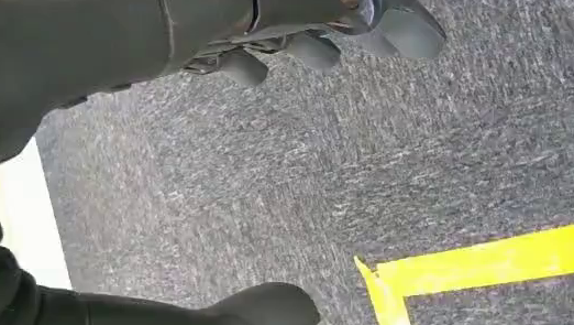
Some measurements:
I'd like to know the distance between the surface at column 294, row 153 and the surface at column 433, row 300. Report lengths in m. 0.347
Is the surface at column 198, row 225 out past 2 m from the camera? no
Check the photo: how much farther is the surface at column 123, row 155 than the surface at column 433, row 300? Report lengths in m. 0.528
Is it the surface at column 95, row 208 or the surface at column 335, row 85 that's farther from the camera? surface at column 95, row 208
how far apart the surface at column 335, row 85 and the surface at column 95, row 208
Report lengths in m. 0.895
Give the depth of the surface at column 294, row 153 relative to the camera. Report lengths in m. 0.863
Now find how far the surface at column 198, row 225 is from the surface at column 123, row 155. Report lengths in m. 0.314
